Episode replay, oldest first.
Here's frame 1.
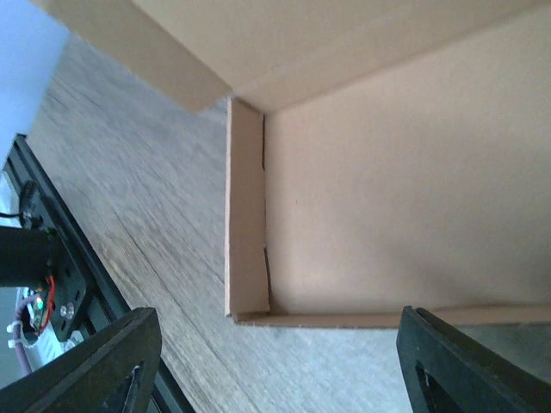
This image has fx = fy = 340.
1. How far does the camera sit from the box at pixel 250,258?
The box at pixel 250,258 sits 19.1 centimetres from the camera.
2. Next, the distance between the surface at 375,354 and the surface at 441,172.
The distance from the surface at 375,354 to the surface at 441,172 is 9.3 centimetres.
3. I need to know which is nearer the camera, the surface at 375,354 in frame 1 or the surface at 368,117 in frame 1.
In the comparison between the surface at 375,354 in frame 1 and the surface at 368,117 in frame 1, the closer to the camera is the surface at 375,354 in frame 1.
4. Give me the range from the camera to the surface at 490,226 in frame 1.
The camera is separated from the surface at 490,226 in frame 1 by 14.3 centimetres.
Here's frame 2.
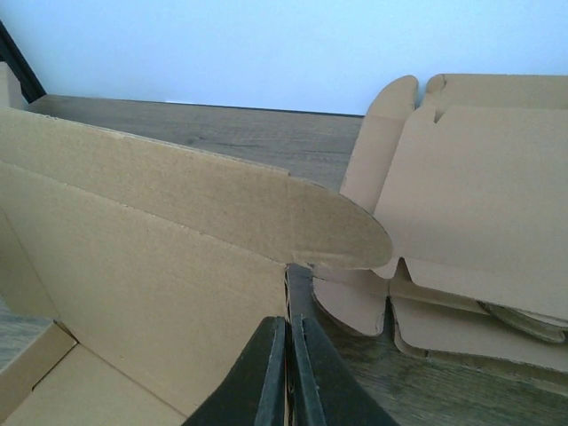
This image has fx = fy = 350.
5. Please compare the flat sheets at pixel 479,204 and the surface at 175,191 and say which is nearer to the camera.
Looking at the flat sheets at pixel 479,204 and the surface at 175,191, what sits nearer the lens is the surface at 175,191.
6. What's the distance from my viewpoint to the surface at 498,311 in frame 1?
From the lens, the surface at 498,311 in frame 1 is about 13.2 centimetres away.
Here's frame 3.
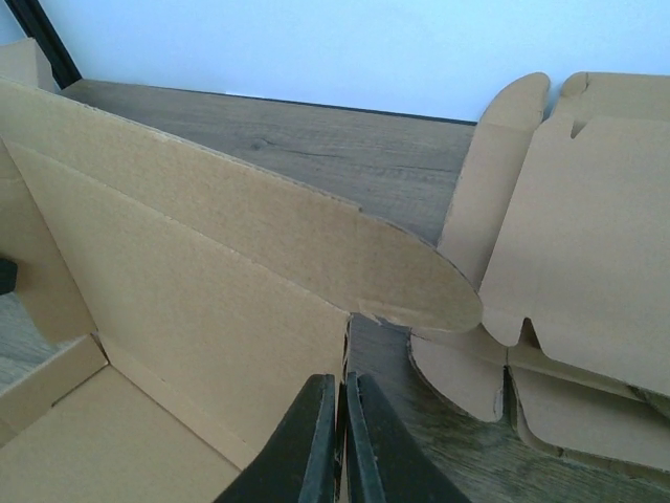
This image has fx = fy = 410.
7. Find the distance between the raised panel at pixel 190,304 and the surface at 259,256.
As the crow flies, the raised panel at pixel 190,304 to the surface at 259,256 is 5.6 centimetres.
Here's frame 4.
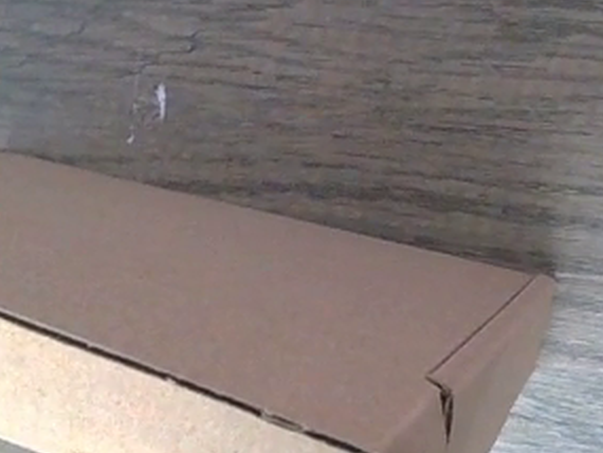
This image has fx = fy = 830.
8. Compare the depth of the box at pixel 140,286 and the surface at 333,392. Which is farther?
Between the box at pixel 140,286 and the surface at 333,392, the one lying at greater depth is the box at pixel 140,286.
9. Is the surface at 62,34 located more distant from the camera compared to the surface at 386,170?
Yes
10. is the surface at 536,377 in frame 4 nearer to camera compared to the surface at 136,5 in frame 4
Yes
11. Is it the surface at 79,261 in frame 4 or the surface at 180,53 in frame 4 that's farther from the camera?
Depth comparison of the surface at 79,261 in frame 4 and the surface at 180,53 in frame 4: the farther is the surface at 180,53 in frame 4.
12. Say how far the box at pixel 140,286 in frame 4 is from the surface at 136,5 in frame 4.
The distance from the box at pixel 140,286 in frame 4 to the surface at 136,5 in frame 4 is 16.6 centimetres.
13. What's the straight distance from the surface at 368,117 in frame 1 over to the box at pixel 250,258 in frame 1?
The real-world distance between the surface at 368,117 in frame 1 and the box at pixel 250,258 in frame 1 is approximately 10.3 centimetres.
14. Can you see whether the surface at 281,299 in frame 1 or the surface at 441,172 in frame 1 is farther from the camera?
As for the surface at 281,299 in frame 1 and the surface at 441,172 in frame 1, the farther away is the surface at 281,299 in frame 1.
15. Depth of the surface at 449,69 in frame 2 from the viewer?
Relative to the camera, the surface at 449,69 in frame 2 sits at a depth of 41.5 centimetres.
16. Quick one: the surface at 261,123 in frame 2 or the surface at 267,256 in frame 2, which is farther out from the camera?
Comparing how far the surface at 267,256 in frame 2 and the surface at 261,123 in frame 2 are from the camera, the farther is the surface at 261,123 in frame 2.
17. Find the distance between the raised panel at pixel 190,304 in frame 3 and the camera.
Measured from the camera, the raised panel at pixel 190,304 in frame 3 is 15.0 centimetres away.
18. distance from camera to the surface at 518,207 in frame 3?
The distance from the camera to the surface at 518,207 in frame 3 is 29.6 centimetres.
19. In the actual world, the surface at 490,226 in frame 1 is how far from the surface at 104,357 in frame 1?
The Euclidean distance from the surface at 490,226 in frame 1 to the surface at 104,357 in frame 1 measures 15.0 centimetres.
